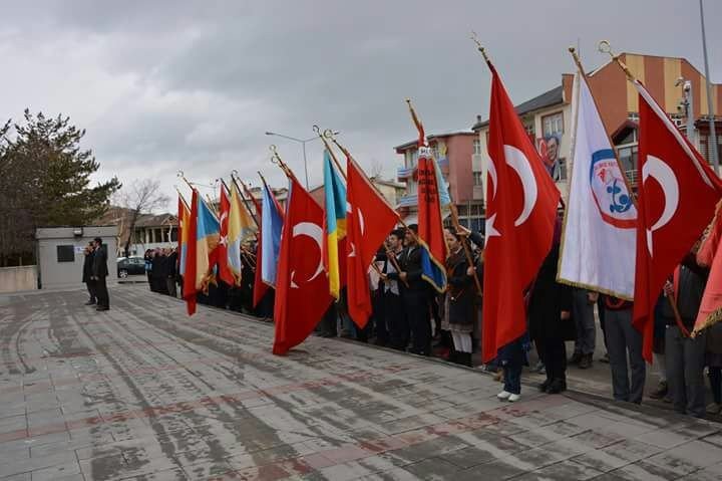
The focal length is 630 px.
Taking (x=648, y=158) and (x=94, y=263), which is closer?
(x=648, y=158)

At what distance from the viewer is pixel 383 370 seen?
7.31m

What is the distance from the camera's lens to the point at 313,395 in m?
6.32

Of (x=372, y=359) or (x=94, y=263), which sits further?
(x=94, y=263)

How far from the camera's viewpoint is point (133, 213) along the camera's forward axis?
214 ft

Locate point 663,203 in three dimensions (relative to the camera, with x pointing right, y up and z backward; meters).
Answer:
(2.35, 0.29, -4.89)

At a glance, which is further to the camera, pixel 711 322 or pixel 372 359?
pixel 372 359

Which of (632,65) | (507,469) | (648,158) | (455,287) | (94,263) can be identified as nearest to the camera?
(507,469)

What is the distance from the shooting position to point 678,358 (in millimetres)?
5371

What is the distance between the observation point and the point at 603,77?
3950 cm

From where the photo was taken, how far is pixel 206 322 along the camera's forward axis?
12.8 meters

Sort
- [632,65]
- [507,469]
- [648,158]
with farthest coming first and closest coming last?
[632,65] > [648,158] > [507,469]

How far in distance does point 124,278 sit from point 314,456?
3886 cm

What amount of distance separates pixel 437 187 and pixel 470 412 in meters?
3.09

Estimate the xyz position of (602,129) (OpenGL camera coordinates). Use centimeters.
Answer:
(218, 101, -568)

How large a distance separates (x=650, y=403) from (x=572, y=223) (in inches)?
78.7

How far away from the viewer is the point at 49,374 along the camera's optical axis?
8.09 metres

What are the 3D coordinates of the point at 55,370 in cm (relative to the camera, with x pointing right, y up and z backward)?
(-406, -172, -835)

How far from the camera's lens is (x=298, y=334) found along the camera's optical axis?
342 inches

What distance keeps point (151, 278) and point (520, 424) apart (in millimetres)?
19062

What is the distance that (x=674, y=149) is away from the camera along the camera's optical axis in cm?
493

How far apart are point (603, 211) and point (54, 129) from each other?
141 feet

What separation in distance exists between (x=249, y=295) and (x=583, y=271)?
9.97 m
